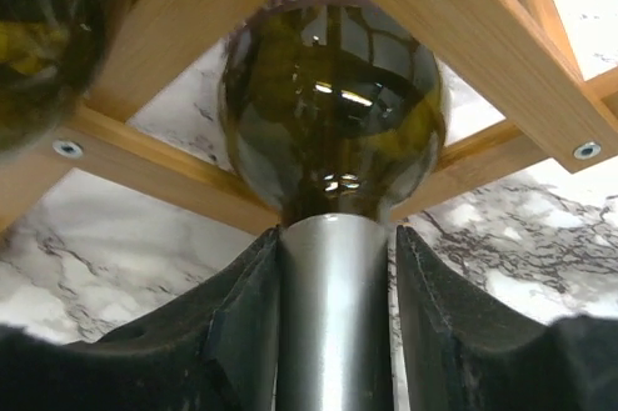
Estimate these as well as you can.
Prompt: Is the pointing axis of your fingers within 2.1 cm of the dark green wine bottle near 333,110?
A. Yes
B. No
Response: B

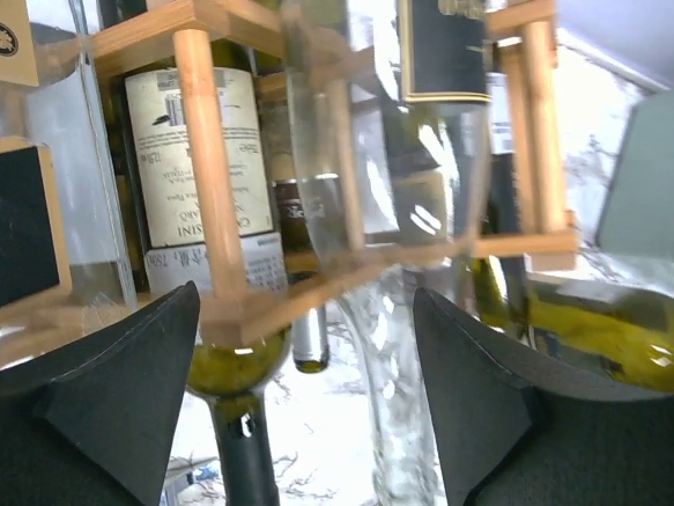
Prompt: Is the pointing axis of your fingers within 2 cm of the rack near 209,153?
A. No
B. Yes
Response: A

